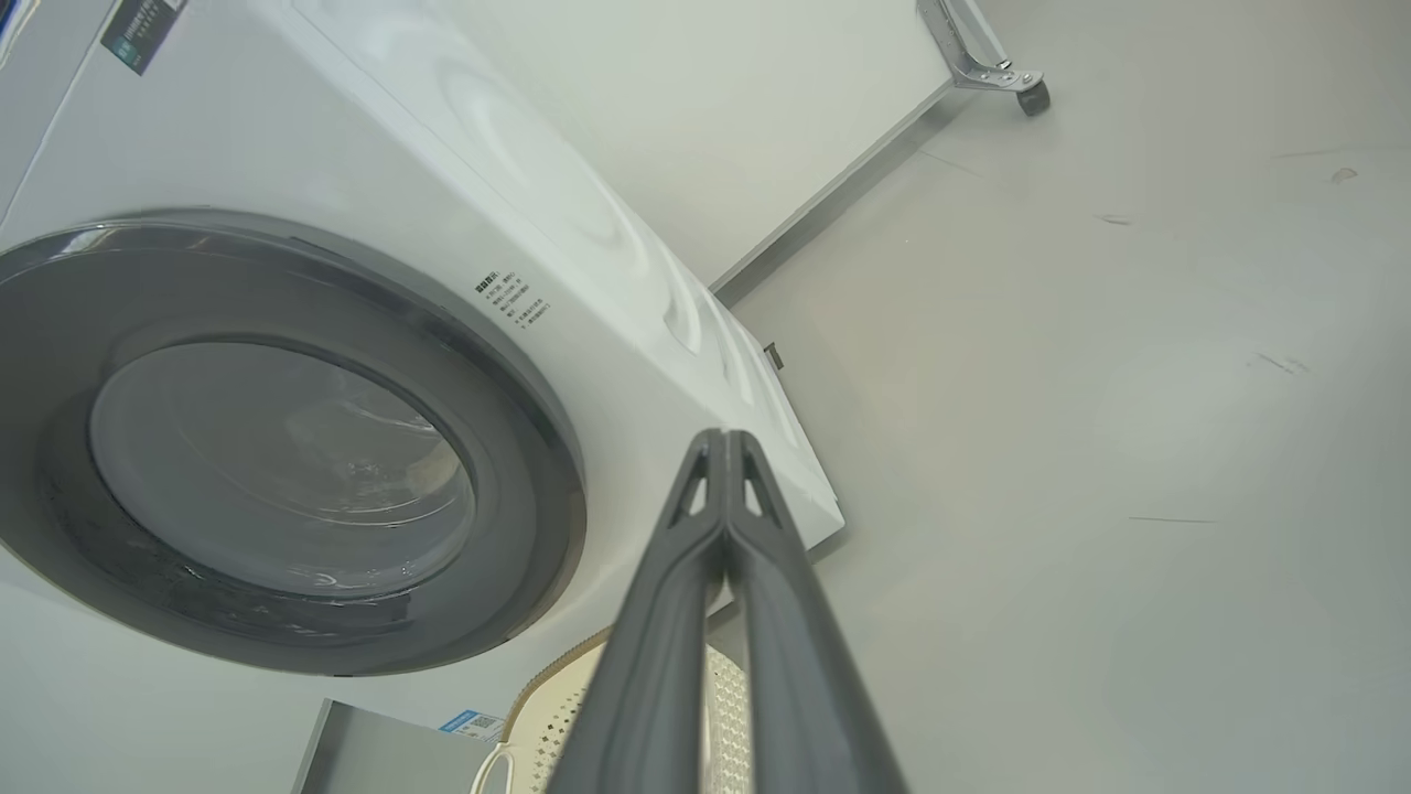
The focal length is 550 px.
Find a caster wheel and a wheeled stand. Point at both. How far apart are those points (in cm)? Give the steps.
Caster wheel: at (1036, 100), depth ≈ 77.1 cm
Wheeled stand: at (987, 78), depth ≈ 83.3 cm
Offset in the image plane ≈ 7.8 cm
Depth offset = 83.3 − 77.1 = 6.2 cm
Total distance = √(offset in the image plane² + depth offset²) = √(7.8² + 6.2²) = 10.0 cm
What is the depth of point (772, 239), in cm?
98.8
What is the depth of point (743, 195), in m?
0.933
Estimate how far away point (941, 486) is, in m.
0.536
